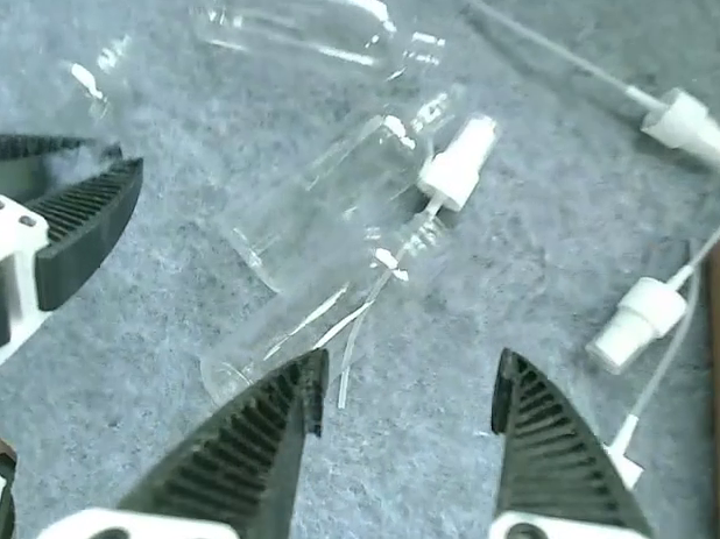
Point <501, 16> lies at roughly 26.6 centimetres from the camera.
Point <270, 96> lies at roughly 26.0 centimetres from the camera.
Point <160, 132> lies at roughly 25.8 centimetres from the camera.
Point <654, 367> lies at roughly 23.5 centimetres from the camera.
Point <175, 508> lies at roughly 8.1 centimetres from the camera.
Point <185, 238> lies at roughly 24.8 centimetres from the camera.
